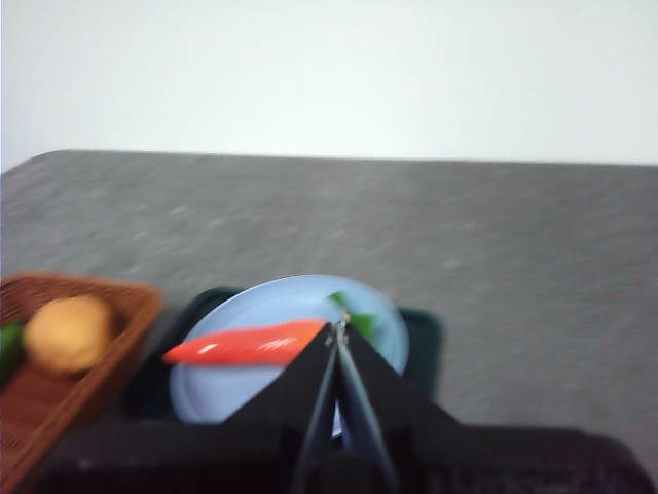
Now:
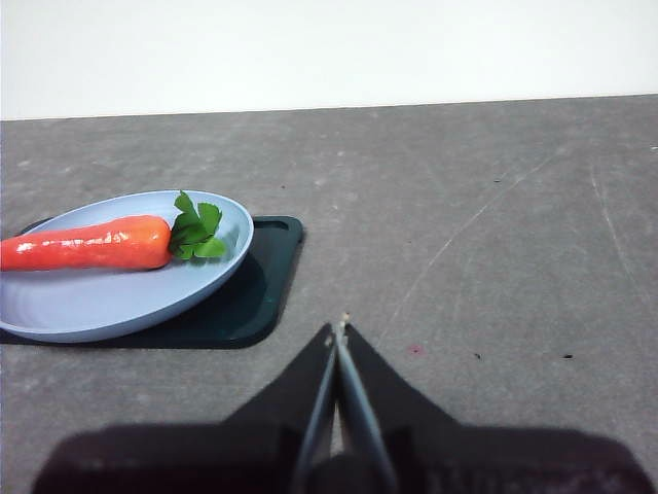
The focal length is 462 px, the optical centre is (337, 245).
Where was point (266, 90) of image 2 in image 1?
[391, 140]
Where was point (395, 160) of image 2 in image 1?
[525, 241]
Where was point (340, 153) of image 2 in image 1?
[468, 226]
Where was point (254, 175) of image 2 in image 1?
[385, 247]
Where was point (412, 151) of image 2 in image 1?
[543, 231]
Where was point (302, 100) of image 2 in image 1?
[425, 151]
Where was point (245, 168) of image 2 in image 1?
[375, 237]
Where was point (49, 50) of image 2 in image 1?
[197, 96]
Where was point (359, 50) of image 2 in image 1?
[489, 109]
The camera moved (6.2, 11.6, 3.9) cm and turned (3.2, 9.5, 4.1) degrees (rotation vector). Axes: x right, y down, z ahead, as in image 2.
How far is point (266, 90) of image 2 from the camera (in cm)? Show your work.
In image 1: (391, 140)
Lens distortion: small
Without the rotation = (391, 140) rotated by (-3.2, -9.5, -4.1) degrees = (307, 166)
Parallax in y = 166 - 90 = 76 px
Pixels from centre = 166 - 245 = -79 px
Depth = (focal length × move down - pixels from centre × move ahead) / parallax = (462 × 11.6 - (-79) × 3.9) / 76 = (5359.2 - (-308.1)) / 76 = 5667.3 / 76 = 74.6 cm
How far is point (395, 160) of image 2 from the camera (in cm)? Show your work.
In image 1: (525, 241)
Lens distortion: small
Without the rotation = (525, 241) rotated by (-3.2, -9.5, -4.1) degrees = (441, 256)
Parallax in y = 256 - 160 = 96 px
Pixels from centre = 256 - 245 = 11 px
Depth = (focal length × move down - pixels from centre × move ahead) / parallax = (462 × 11.6 - 11 × 3.9) / 96 = (5359.2 - 42.9) / 96 = 5316.3 / 96 = 55.4 cm
